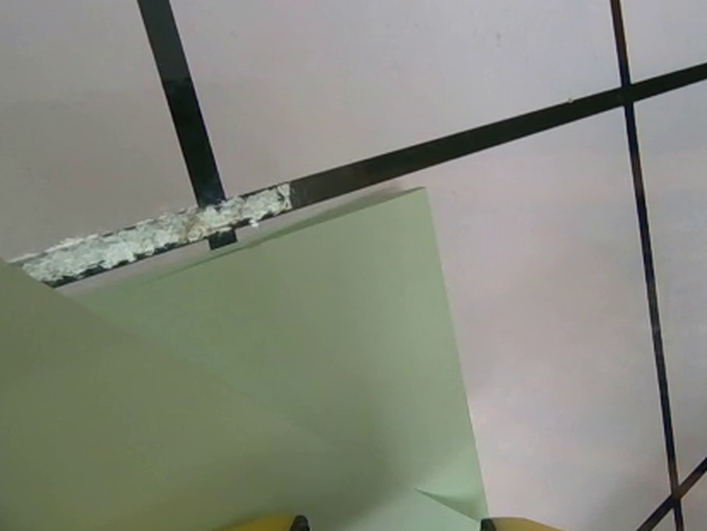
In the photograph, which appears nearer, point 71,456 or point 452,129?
point 71,456

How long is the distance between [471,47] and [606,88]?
41 millimetres

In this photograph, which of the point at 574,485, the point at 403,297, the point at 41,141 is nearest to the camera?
the point at 41,141

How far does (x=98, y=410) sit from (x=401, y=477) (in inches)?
1.98

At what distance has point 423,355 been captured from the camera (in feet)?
0.361

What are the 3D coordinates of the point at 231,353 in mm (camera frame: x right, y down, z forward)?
(-16, 12, 89)

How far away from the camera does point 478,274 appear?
0.117 m

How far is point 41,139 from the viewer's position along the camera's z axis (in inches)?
2.95

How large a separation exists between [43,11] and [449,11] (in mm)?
63

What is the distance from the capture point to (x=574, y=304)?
0.135 metres

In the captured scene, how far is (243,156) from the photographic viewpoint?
90mm

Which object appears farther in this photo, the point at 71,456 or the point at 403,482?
the point at 403,482

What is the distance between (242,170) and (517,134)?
5.6 centimetres

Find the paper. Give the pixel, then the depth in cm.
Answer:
(266, 382), 9.2 cm

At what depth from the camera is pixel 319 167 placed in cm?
9.7

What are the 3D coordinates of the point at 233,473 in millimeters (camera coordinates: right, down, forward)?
(-16, 28, 90)

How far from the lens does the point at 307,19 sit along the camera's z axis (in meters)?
0.095

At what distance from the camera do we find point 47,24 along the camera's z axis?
7.5cm
